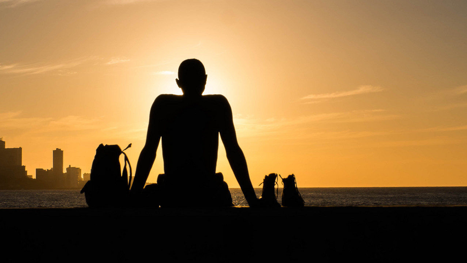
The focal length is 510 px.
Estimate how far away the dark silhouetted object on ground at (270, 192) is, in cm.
516.8
